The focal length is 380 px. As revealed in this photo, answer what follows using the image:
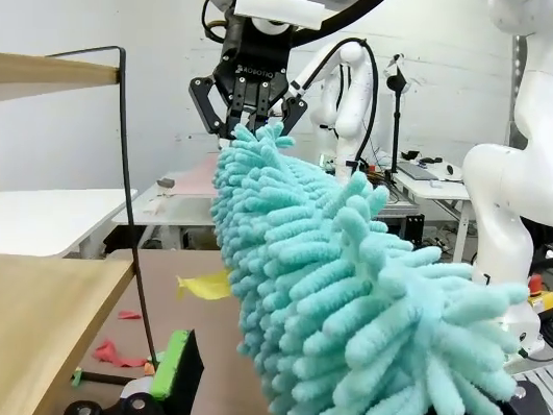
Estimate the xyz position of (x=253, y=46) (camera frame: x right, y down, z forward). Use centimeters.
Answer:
(-2.2, -16.0, 35.2)

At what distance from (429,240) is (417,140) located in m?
0.92

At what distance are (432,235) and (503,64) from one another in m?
1.95

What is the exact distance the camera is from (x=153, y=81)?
9.904 feet

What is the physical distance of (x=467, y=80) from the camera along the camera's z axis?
318.7cm

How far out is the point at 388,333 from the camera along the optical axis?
9.1 centimetres

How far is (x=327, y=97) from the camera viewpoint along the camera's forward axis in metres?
2.39

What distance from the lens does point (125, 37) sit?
285.1 cm

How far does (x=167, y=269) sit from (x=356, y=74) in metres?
1.27

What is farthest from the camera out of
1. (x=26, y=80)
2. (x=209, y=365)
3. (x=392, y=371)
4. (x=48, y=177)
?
(x=48, y=177)

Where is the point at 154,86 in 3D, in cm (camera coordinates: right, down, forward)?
(-104.7, -105.4, 303.1)

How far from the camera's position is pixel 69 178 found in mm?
2098

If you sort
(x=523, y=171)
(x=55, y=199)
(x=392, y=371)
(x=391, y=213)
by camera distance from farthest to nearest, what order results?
(x=391, y=213) → (x=55, y=199) → (x=523, y=171) → (x=392, y=371)

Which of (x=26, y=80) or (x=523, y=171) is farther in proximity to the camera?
(x=523, y=171)

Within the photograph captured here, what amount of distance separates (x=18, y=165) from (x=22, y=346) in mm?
1779

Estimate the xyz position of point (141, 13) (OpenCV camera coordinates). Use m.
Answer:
(-1.158, -1.686, 2.815)

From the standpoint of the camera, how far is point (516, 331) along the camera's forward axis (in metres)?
0.58

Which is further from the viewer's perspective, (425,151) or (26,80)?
(425,151)

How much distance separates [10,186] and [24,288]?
1628 millimetres

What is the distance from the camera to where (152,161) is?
3.21 m

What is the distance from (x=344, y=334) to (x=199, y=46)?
129.35 inches

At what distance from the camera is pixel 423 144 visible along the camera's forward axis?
3295mm

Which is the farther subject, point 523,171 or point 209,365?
point 523,171
